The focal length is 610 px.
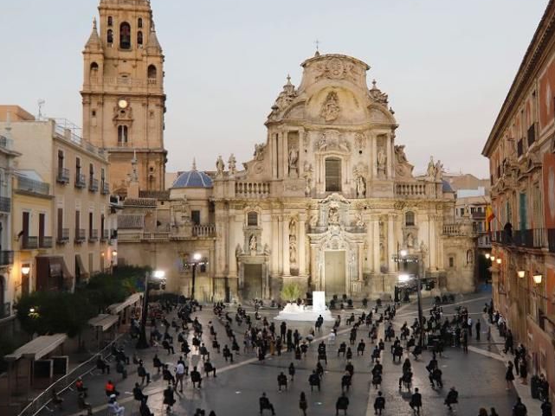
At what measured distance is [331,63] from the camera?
176ft

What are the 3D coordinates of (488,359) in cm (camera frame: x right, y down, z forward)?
(1026, 736, 2942)

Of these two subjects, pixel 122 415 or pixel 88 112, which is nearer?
pixel 122 415

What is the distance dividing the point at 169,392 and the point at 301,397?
4550mm

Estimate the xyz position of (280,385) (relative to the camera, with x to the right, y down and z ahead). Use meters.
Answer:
(0.14, 6.96, 23.90)

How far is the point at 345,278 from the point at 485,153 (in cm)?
1669

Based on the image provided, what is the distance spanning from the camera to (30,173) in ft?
103

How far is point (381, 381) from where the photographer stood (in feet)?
81.4

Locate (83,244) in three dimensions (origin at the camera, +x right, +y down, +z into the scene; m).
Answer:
(-11.71, 2.20, 36.99)

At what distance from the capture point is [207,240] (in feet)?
176

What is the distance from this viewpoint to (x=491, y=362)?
1126 inches

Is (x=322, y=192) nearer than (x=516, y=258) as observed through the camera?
No

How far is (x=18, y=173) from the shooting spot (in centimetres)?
2974

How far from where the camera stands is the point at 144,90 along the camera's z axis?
6772 cm

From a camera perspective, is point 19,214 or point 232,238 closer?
point 19,214

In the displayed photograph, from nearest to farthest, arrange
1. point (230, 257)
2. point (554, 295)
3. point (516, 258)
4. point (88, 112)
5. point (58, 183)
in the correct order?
point (554, 295) → point (516, 258) → point (58, 183) → point (230, 257) → point (88, 112)

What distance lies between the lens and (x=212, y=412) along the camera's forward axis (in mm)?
17456

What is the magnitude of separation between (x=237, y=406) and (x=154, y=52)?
54.4 meters

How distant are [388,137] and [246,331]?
87.3 ft

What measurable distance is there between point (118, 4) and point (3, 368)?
189 ft

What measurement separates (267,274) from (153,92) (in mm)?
26887

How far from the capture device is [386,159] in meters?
55.4

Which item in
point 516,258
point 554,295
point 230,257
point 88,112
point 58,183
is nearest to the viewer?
point 554,295
